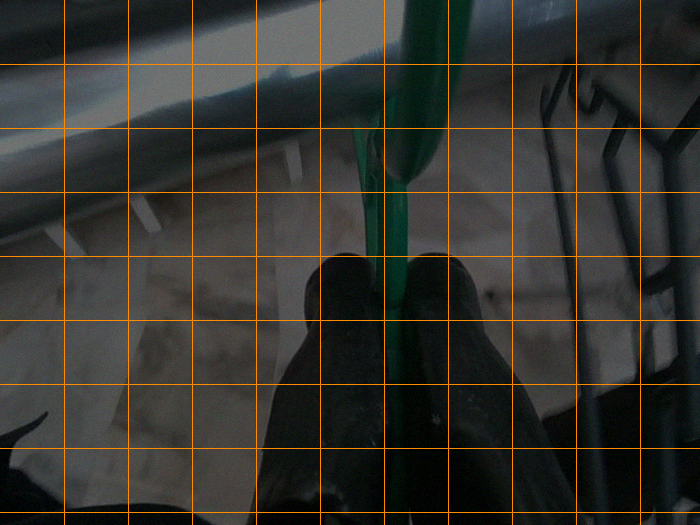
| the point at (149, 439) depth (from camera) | 31.8 inches |
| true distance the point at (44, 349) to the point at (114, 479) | 13.3 inches |
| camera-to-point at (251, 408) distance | 32.9 inches |
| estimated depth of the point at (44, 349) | 36.1 inches |
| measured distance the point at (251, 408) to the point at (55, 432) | 14.7 inches |
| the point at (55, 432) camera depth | 32.4 inches |
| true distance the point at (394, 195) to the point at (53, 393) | 40.4 inches |
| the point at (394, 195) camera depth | 3.1 inches |
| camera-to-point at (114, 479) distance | 30.5 inches |
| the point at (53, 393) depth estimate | 34.0 inches |
